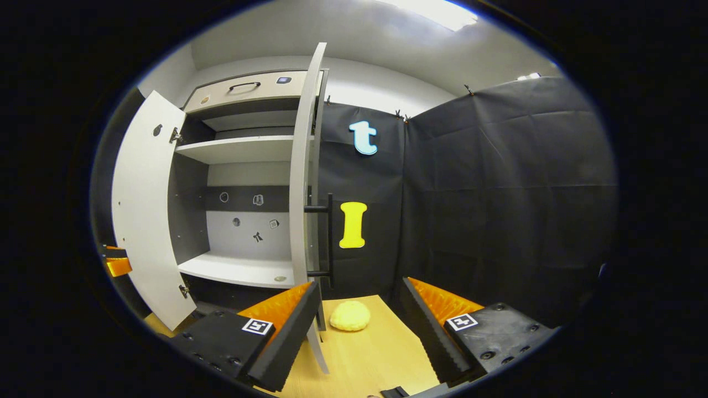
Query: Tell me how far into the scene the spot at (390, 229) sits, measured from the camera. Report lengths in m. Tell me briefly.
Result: 1.26m from the camera.
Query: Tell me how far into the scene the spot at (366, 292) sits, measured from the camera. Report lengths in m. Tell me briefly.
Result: 1.19m from the camera.
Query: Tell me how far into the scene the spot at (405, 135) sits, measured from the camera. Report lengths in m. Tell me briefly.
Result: 1.36m from the camera.
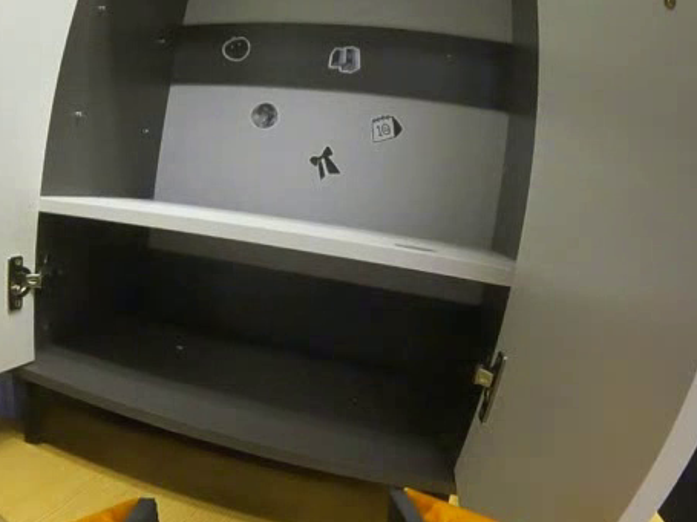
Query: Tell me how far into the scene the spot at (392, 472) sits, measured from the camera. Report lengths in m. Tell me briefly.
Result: 0.42m from the camera.
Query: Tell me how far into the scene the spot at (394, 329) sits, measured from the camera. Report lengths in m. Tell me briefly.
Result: 0.64m from the camera.
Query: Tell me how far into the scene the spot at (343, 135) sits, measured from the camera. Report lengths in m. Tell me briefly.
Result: 0.61m from the camera.
